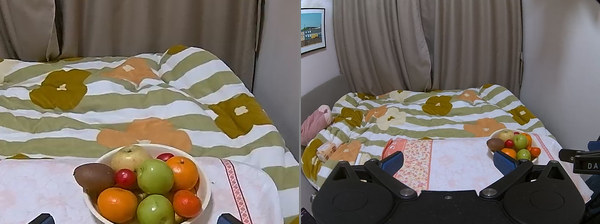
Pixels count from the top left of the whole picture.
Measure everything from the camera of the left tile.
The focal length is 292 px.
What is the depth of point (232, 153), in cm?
80.2
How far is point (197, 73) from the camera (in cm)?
115.6
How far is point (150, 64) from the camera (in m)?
1.329
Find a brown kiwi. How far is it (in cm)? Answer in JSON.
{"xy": [95, 176], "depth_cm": 42.5}
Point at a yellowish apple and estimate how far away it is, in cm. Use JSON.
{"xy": [130, 157], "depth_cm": 45.2}
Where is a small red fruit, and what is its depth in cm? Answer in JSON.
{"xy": [125, 179], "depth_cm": 42.1}
